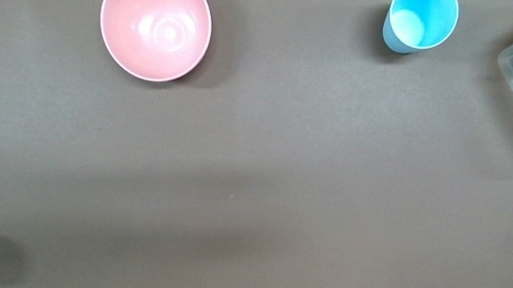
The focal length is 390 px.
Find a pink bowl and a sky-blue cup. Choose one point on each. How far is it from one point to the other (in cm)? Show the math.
Pink bowl: pixel (155, 9), depth ≈ 49.1 cm
Sky-blue cup: pixel (422, 17), depth ≈ 49.0 cm
Offset across the image ≈ 34.2 cm
Depth offset = 49.1 - 49.0 = 0.1 cm
Distance = sqrt(offset across the image^2 + depth offset^2) = sqrt(34.2^2 + 0.1^2) = 34.2 cm
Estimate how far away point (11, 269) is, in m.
0.57
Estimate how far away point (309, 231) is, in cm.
55.0
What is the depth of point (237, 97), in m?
0.52
